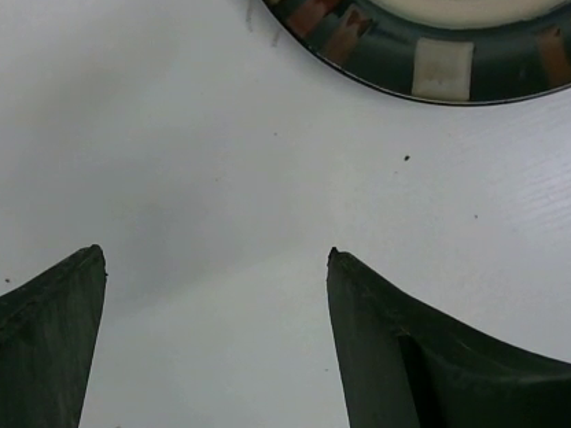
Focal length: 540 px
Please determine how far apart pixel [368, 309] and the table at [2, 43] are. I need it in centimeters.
25.4 cm
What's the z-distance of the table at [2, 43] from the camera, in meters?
0.267 m
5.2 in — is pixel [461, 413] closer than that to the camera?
yes
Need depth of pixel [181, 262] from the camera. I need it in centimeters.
31.2 cm
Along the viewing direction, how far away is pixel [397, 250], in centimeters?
30.1 cm
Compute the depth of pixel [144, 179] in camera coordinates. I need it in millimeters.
293 mm
